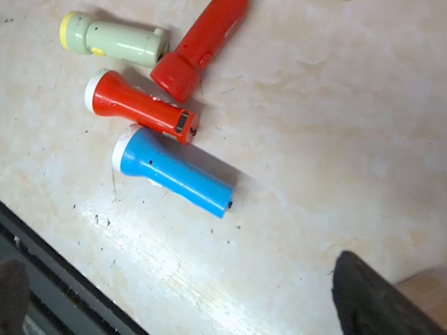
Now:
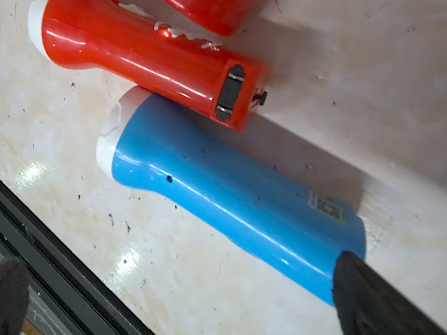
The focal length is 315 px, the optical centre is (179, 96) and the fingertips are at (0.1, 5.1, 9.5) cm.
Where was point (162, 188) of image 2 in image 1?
[145, 171]
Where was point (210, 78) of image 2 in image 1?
[173, 118]
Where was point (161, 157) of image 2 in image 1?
[146, 154]
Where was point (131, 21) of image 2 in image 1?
[139, 93]
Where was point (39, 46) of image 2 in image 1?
[89, 102]
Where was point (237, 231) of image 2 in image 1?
[180, 188]
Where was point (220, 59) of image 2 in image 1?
[178, 109]
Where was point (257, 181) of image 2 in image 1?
[190, 165]
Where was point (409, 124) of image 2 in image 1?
[252, 146]
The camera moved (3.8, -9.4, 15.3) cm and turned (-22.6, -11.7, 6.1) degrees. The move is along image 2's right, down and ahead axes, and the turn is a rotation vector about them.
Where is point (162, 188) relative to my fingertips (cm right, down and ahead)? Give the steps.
Match in image 1: (145, 171)
Lens distortion: small
Without the rotation = (145, 171) rotated by (22.6, 11.7, -6.1) degrees = (212, 44)
Parallax in y = 44 - 188 = -144 px
Pixels from centre = 44 - 96 = -52 px
Depth = (focal length × move down - pixels from centre × move ahead) / parallax = (315 × (-9.4) - (-52) × 15.3) / (-144) = (-2961 - (-795.6)) / (-144) = -2165.4 / (-144) = 15.0 cm
Right of the camera ≈ -0.8 cm
Down from the camera ≈ 4.1 cm
Offset = (right, down, depth) - fingertips = (-0.8, 4.1, 15.0) - (0.1, 5.1, 9.5) = (-0.9, -1.0, 5.5) cm
Between the fingers? no
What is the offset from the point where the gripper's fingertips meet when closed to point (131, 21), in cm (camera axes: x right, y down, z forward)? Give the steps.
Match in image 1: (139, 93)
Lens distortion: small
Without the rotation = (139, 93) rotated by (22.6, 11.7, -6.1) degrees = (197, -37)
Parallax in x = 197 - 131 = 66 px
Pixels from centre = 197 - 179 = 18 px
Depth = (focal length × move right - pixels from centre × move ahead) / parallax = (315 × 3.8 - 18 × 15.3) / 66 = (1197 - 275.4) / 66 = 921.6 / 66 = 14.0 cm
Right of the camera ≈ -2.1 cm
Down from the camera ≈ -3.1 cm
Offset = (right, down, depth) - fingertips = (-2.1, -3.1, 14.0) - (0.1, 5.1, 9.5) = (-2.2, -8.2, 4.5) cm
Between the fingers? no
